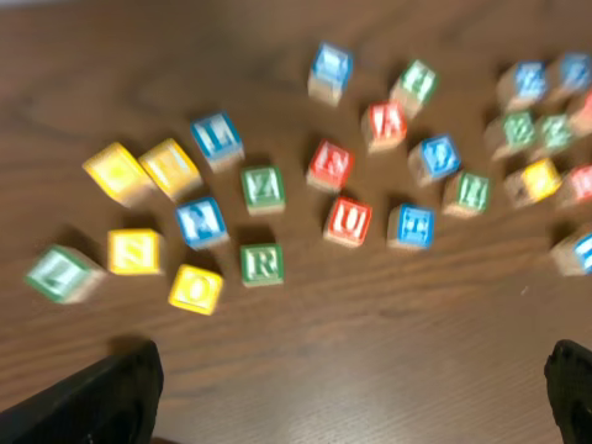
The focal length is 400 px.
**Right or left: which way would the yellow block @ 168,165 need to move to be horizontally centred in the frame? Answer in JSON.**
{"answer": "right"}

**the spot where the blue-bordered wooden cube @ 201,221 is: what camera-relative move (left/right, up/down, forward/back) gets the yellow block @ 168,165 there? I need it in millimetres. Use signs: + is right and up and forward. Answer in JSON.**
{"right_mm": 26, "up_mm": -42, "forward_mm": -1}

